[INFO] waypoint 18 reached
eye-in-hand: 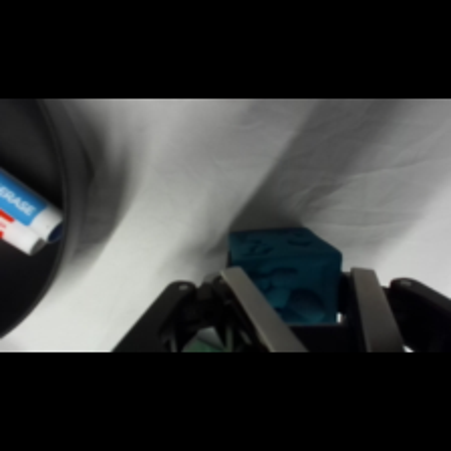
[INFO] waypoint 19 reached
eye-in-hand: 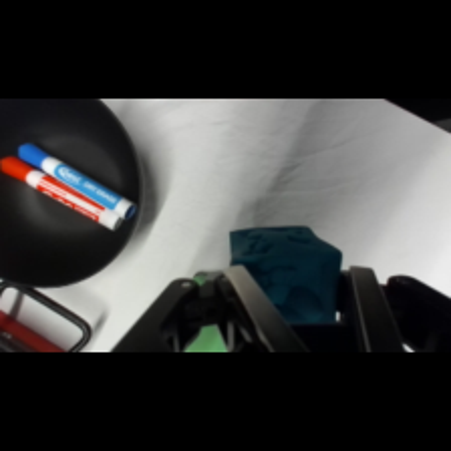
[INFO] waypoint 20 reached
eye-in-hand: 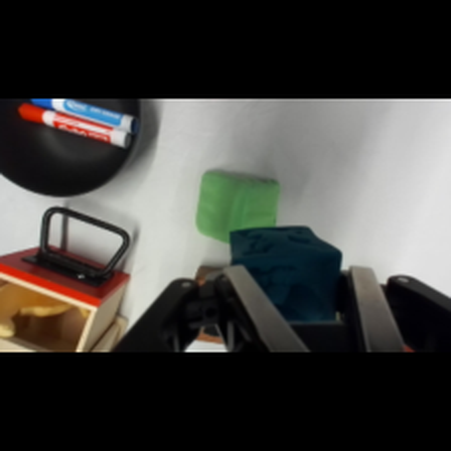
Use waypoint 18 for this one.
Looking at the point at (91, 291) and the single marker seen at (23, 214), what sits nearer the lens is the single marker seen at (23, 214).
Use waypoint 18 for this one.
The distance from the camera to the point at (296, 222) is seven inches.
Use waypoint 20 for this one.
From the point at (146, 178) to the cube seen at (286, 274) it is ten inches.
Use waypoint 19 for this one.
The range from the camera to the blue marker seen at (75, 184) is nine inches.
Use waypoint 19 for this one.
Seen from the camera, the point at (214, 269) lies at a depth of eleven inches.
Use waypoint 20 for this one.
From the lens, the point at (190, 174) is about twelve inches away.
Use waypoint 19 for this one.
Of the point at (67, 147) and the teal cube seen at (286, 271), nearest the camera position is the teal cube seen at (286, 271).
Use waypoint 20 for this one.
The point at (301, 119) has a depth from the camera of twelve inches.
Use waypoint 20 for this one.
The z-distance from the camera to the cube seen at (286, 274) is five inches.
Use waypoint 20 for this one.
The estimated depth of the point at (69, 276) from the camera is eleven inches.
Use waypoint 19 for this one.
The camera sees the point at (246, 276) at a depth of four inches.
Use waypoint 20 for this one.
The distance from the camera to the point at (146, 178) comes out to twelve inches.
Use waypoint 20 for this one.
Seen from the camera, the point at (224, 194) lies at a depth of eleven inches.
